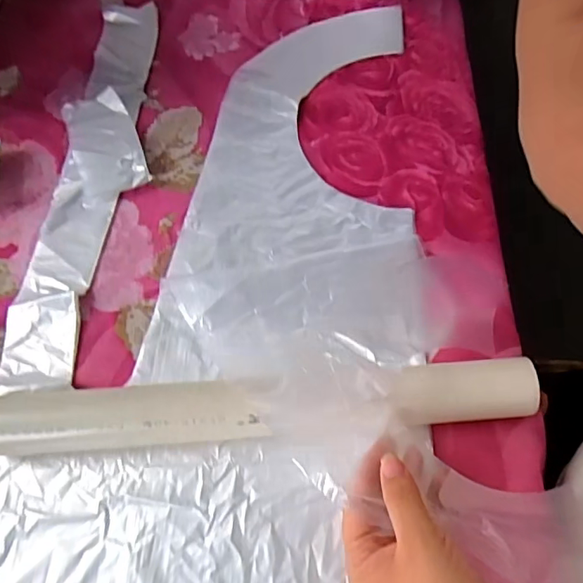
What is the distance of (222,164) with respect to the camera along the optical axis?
17.94 inches

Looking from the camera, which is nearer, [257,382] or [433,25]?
[257,382]

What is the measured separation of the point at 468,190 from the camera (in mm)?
438

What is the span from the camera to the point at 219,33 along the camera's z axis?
540mm

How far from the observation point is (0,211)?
17.77 inches

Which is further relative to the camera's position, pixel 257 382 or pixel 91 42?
pixel 91 42

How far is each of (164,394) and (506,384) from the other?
22.1 cm

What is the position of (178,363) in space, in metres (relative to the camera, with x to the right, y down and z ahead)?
(-0.081, 0.053, 0.375)

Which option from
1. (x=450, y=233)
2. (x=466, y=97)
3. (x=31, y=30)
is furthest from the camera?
(x=31, y=30)

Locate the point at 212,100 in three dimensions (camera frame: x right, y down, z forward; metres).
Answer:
(-0.070, -0.171, 0.491)

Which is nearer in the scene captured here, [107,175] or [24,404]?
[24,404]

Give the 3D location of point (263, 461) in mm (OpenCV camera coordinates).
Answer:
(-18, 115, 337)

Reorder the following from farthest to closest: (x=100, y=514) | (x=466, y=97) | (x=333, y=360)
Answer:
(x=466, y=97) > (x=100, y=514) > (x=333, y=360)

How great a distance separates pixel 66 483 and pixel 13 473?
0.122ft

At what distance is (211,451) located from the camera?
1.127 feet

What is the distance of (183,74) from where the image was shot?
517 mm

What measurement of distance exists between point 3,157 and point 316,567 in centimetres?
42.5

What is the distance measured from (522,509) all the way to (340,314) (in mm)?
179

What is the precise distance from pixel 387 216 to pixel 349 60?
194mm

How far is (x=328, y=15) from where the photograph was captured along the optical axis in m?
0.543

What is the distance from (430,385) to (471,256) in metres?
0.136

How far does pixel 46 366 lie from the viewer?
0.379 meters

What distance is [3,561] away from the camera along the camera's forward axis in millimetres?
318
